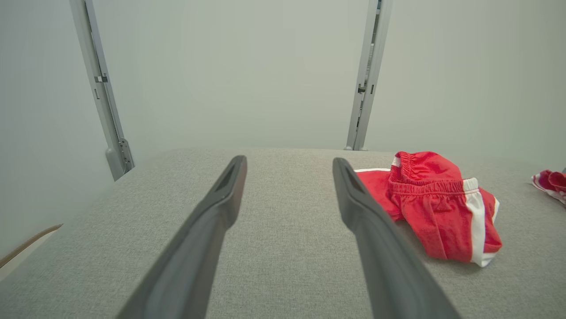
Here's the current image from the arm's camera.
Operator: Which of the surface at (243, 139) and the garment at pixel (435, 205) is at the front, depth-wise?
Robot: the garment at pixel (435, 205)
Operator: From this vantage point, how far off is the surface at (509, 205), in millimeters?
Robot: about 359 mm
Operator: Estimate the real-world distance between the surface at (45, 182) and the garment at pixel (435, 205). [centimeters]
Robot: about 91.5 cm
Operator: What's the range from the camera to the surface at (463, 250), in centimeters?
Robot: about 24.1 cm
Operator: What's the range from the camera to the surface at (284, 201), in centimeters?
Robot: about 35.2 cm
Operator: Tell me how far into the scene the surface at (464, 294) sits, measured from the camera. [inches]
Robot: about 9.0 in
